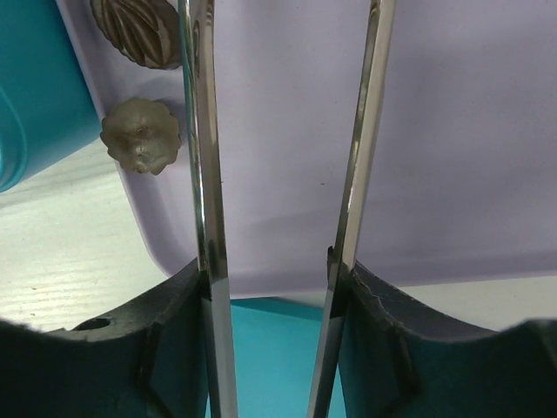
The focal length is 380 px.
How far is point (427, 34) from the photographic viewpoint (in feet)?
0.438

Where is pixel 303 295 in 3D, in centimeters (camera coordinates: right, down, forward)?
(1.3, 4.5, 19.4)

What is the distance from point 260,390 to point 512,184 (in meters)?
0.178

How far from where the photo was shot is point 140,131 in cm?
13.6

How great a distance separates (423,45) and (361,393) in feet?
0.385

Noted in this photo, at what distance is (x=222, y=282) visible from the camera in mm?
119

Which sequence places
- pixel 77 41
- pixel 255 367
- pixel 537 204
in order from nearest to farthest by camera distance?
pixel 77 41
pixel 537 204
pixel 255 367

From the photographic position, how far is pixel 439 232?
0.169 meters

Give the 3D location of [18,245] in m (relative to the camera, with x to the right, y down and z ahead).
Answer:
(-0.137, 0.019, 0.196)

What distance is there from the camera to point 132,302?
3.54 inches

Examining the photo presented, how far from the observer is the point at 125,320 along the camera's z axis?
0.076 metres

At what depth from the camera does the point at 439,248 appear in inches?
6.78

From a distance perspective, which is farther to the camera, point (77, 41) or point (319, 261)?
point (319, 261)

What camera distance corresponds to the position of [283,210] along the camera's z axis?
0.171 meters

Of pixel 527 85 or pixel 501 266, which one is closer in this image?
pixel 527 85

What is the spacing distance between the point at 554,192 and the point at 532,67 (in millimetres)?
54
